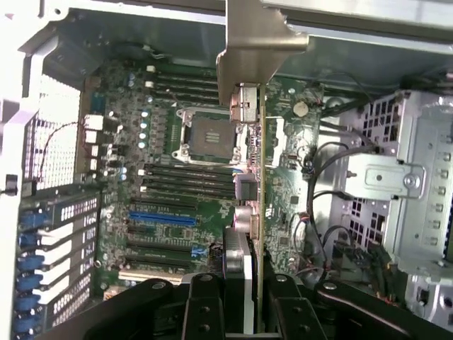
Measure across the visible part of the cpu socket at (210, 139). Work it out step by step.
Physical size ≈ 7.5 cm
Opposite edges: (208, 165), (213, 109)
Size in pixels = √((213 − 208)² + (165 − 109)²) = 56 px
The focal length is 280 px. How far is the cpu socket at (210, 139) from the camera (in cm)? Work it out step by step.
Distance from the camera = focal length × physical size ÷ size in pixels = 280 × 7.5 ÷ 56 = 37.5 cm
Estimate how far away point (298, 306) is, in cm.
8.6
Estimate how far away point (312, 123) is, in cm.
37.7
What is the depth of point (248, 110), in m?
0.12
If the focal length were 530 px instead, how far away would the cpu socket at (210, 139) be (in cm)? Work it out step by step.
Distance from the camera = focal length × physical size ÷ size in pixels = 530 × 7.5 ÷ 56 = 71.0 cm
